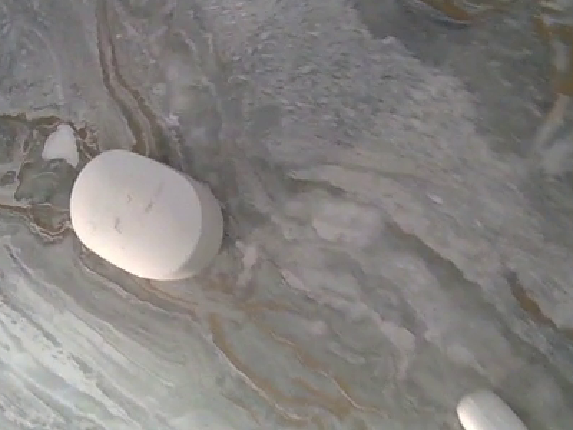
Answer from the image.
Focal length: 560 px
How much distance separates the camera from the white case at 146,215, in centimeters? Maybe 19.2 centimeters.
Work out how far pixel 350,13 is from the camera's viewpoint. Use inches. The camera is 8.2 inches from pixel 350,13.
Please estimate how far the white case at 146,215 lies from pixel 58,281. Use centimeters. Looks like 7.3 centimeters.
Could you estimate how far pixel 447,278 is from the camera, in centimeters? That's 18.4 centimeters.
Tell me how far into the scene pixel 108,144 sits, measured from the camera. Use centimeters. 23.7 centimeters from the camera.
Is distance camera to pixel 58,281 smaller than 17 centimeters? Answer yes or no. no
